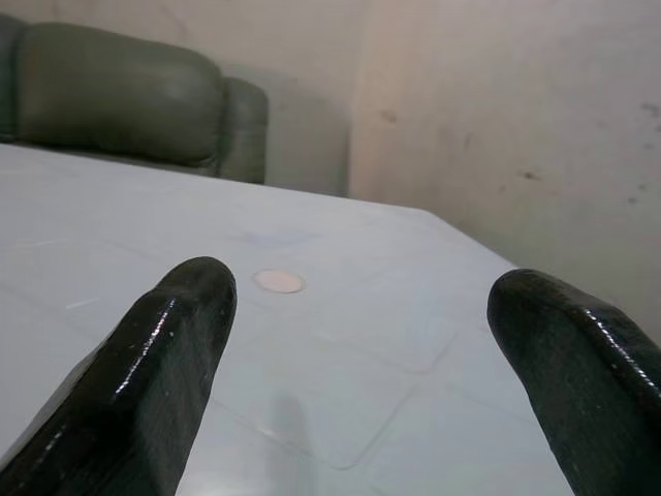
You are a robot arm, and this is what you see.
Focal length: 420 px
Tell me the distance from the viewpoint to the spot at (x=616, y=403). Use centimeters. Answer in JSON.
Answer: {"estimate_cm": 6.2}
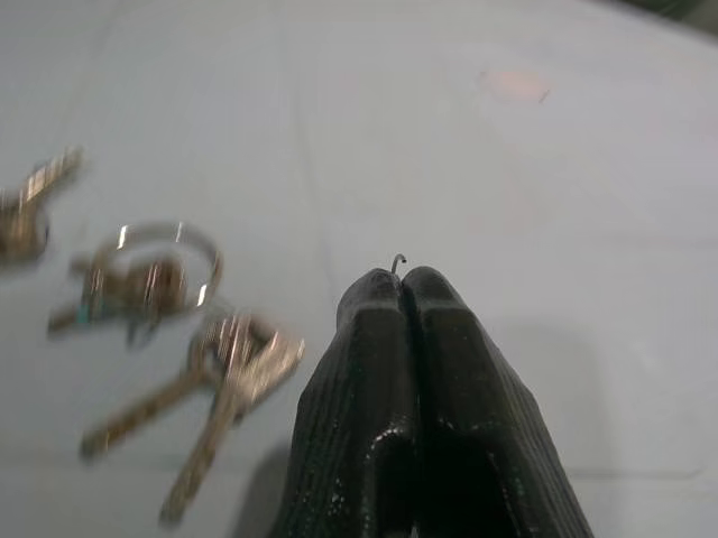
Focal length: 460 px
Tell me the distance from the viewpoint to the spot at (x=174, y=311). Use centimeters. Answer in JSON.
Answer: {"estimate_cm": 14.1}
